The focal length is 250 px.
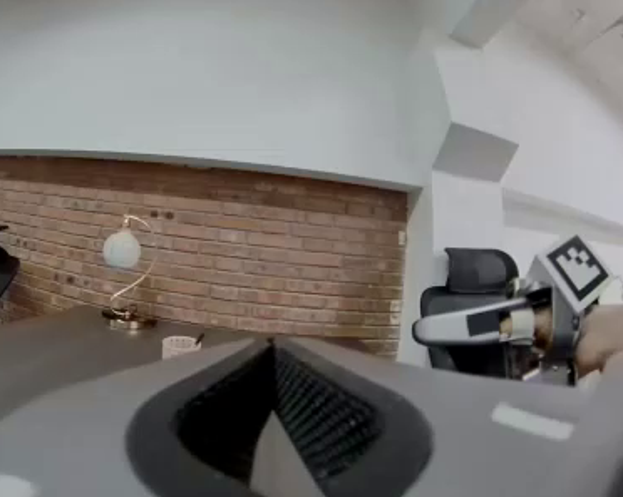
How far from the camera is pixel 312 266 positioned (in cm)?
106.4

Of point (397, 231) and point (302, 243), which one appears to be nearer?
point (302, 243)

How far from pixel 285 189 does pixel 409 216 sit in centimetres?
58.2

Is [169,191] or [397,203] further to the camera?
[397,203]

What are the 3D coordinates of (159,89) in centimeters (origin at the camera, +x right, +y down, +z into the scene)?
(-62.6, -67.8, 81.6)

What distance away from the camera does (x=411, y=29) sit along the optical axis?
1.133m

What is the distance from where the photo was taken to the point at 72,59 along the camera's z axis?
699 millimetres

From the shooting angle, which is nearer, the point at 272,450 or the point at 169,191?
the point at 272,450

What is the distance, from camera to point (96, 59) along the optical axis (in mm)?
735

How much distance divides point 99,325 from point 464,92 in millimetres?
1649

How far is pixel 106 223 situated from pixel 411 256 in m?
1.357

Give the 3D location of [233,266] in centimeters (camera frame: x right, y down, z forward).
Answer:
(-31.3, 7.9, 99.2)

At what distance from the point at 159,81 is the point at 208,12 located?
0.500 metres

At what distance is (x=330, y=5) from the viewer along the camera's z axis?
103.0 cm

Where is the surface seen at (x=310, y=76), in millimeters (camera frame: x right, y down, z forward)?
(22, -758, 971)

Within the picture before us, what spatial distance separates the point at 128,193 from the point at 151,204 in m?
0.131

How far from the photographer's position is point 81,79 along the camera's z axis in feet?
2.357

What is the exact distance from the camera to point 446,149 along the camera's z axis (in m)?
0.935

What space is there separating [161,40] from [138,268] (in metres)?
1.093

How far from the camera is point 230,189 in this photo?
100.2 centimetres

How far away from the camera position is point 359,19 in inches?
41.70
